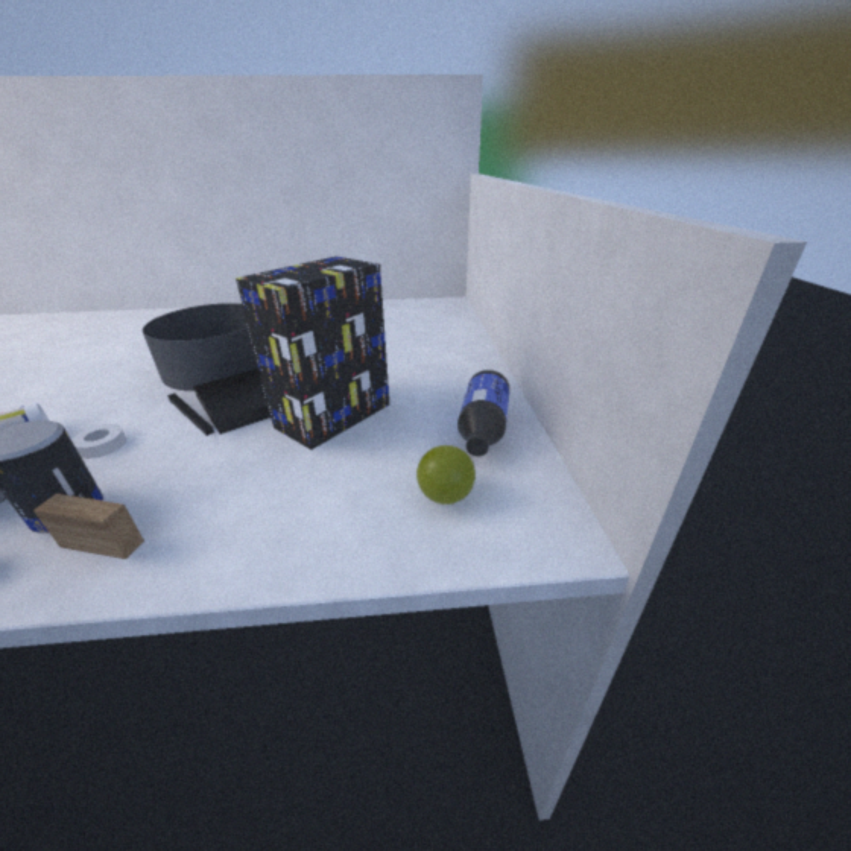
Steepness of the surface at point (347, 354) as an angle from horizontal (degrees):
90
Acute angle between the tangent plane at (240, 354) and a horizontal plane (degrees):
90
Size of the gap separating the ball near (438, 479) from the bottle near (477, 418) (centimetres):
3.0
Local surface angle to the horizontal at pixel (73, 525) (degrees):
89
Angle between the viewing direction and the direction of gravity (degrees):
57
